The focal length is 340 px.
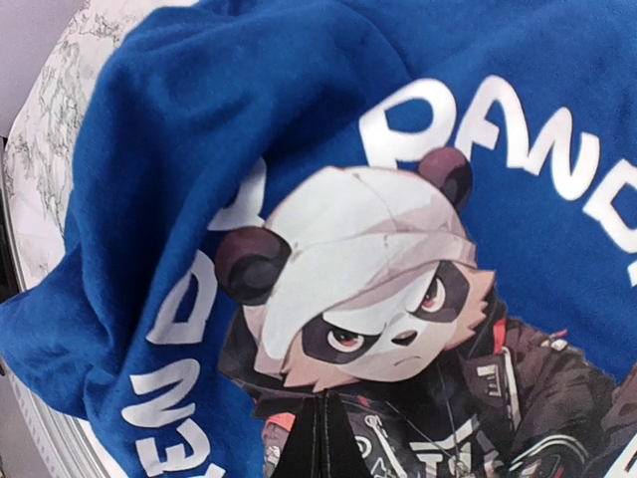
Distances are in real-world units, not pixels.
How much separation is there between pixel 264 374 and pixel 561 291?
0.341 feet

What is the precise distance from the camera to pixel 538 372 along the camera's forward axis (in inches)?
3.47

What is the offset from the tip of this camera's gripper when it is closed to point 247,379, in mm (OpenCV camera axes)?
(-23, -1, 19)

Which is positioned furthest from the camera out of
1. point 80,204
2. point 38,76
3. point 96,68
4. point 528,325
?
point 38,76

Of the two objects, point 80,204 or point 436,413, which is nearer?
point 80,204

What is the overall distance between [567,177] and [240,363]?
128mm

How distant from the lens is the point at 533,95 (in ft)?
0.31

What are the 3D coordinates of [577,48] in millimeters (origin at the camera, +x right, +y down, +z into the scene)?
(100, -70, 87)

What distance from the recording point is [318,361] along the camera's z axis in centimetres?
11.1

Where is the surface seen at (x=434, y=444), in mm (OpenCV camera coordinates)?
(43, 72, 98)

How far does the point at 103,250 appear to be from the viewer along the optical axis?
0.07 meters

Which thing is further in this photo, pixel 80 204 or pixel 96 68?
pixel 96 68

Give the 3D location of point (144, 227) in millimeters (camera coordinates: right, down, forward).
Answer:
(-42, -2, 81)

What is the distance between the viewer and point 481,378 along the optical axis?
0.315 feet

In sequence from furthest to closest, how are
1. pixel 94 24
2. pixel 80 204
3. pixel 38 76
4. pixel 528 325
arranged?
pixel 38 76 → pixel 94 24 → pixel 528 325 → pixel 80 204

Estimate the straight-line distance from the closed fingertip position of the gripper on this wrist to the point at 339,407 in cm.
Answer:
1.6

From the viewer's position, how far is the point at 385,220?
10.5 cm

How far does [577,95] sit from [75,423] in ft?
1.16

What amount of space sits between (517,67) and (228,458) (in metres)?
0.19

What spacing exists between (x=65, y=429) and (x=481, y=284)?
1.020 ft

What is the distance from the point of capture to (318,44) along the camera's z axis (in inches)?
3.52

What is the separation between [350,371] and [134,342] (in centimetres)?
7.0

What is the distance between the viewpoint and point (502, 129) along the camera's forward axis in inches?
3.91

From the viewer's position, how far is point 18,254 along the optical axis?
0.26 meters

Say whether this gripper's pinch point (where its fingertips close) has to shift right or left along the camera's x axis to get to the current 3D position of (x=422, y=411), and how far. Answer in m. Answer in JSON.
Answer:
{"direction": "right", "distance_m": 0.037}

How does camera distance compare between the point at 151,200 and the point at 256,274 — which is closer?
the point at 151,200

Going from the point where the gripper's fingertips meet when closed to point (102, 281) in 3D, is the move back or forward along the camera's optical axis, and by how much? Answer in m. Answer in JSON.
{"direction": "back", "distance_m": 0.020}
